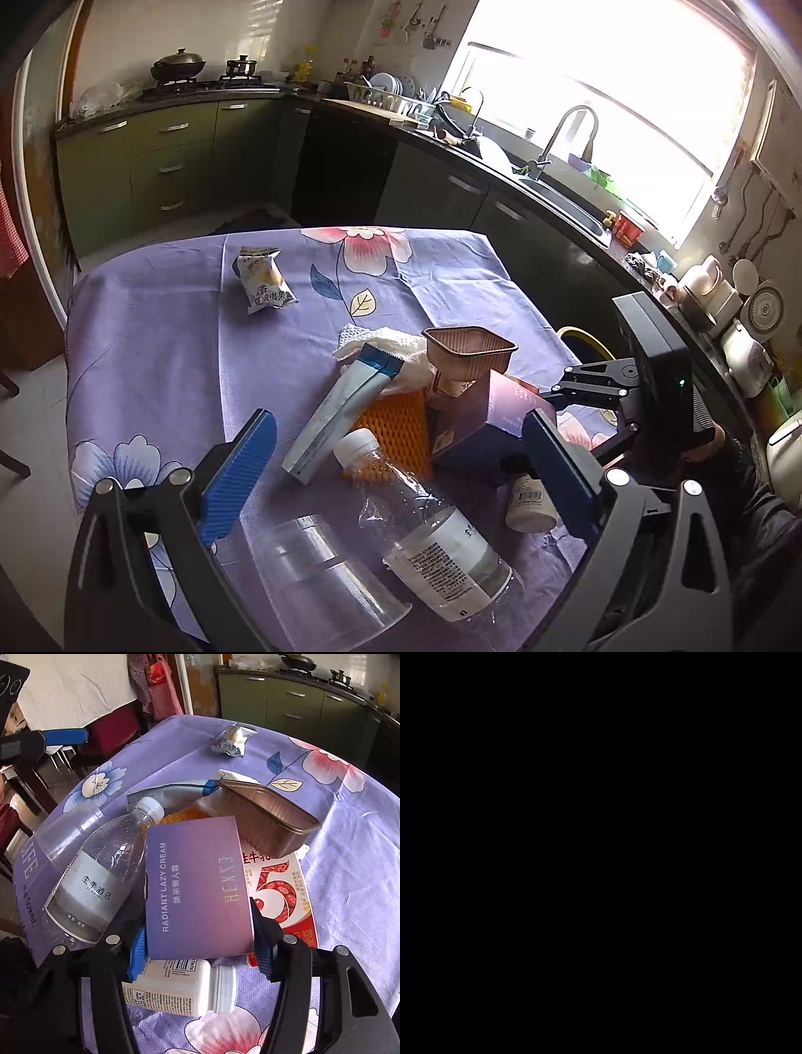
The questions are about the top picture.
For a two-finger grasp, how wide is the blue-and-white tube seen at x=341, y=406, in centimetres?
Around 2.7 cm.
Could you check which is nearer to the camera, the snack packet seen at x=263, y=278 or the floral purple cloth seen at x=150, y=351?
The floral purple cloth.
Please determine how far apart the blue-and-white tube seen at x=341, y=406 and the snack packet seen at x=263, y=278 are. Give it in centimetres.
Around 16.1 cm.
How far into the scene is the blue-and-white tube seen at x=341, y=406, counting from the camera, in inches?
Around 8.5 in.
